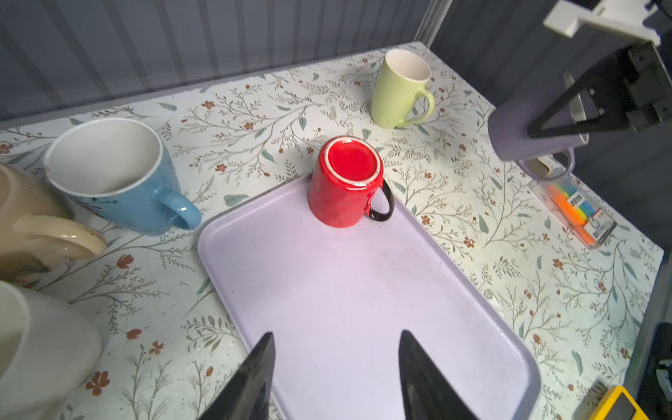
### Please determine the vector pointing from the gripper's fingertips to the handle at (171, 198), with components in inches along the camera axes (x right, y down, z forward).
(-5.8, -2.4, 4.6)

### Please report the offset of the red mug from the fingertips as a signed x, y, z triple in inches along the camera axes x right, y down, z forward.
(0.5, -3.1, 6.7)

